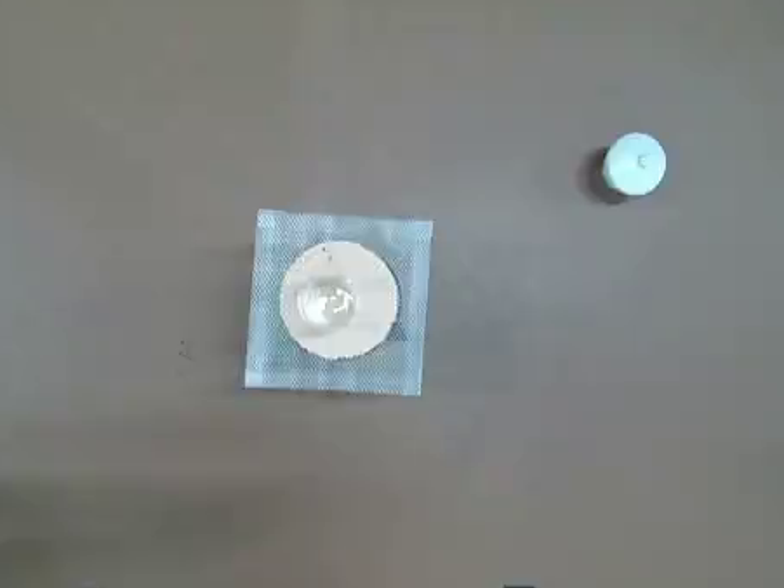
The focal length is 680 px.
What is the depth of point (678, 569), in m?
0.619
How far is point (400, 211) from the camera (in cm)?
60.0
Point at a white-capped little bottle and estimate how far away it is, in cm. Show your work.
Location: (635, 164)
Endpoints: (602, 165), (666, 165)
Span in pixels = 666 - 602 = 64 px
True span ≈ 5.4 cm
Distance = focal length · true span / span in pixels = 680 · 5.4 / 64 = 57.4 cm
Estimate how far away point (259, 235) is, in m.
0.479
